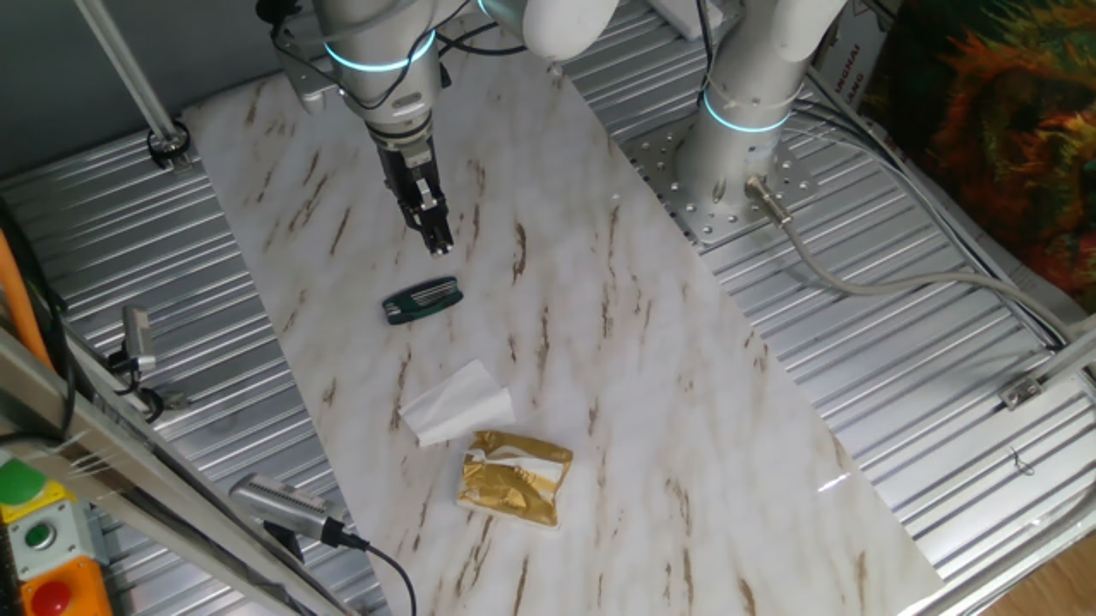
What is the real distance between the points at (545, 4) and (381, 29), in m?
0.142
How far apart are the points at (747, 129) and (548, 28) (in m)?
0.534
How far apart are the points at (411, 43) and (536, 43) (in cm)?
11.7
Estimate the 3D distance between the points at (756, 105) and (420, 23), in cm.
53.5
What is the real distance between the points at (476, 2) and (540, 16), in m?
0.079
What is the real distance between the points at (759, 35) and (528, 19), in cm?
43.5
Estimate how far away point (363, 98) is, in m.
0.732
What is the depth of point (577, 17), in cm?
64.1
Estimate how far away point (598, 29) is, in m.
0.675
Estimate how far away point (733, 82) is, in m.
1.036
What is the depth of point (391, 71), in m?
0.707
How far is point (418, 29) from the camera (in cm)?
68.5
